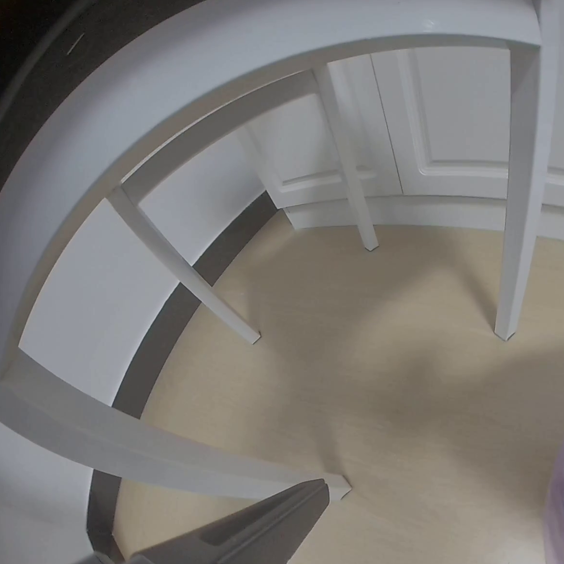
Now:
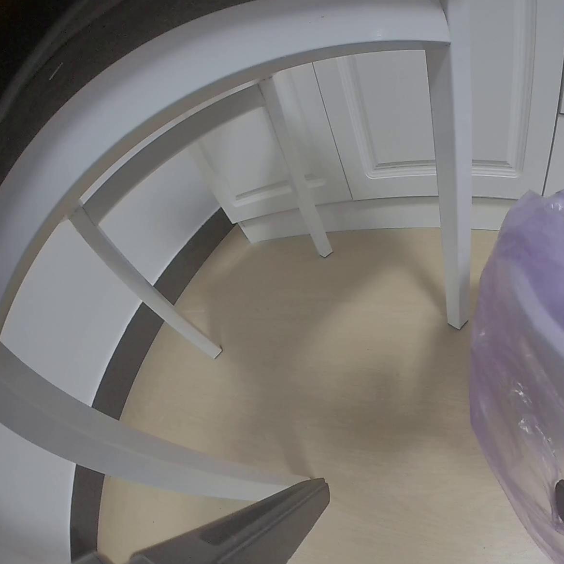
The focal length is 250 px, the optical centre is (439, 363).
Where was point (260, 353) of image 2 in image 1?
[299, 343]
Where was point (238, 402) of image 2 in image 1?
[273, 390]
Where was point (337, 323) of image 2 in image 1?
[380, 320]
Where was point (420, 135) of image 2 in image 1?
[479, 133]
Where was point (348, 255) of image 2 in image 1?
[395, 250]
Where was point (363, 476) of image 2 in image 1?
[396, 480]
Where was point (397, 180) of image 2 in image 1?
[451, 178]
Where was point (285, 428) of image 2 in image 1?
[321, 423]
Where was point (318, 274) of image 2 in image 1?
[363, 268]
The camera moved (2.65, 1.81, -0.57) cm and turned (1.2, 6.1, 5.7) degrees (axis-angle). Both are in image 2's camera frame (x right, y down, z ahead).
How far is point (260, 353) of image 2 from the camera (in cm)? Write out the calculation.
In image 1: (299, 343)
Lens distortion: too large to triangulate
Depth by eye ~ 40.4 cm
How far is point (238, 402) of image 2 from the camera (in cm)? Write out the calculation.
In image 1: (273, 390)
Lens distortion: too large to triangulate
Depth by eye ~ 35.7 cm
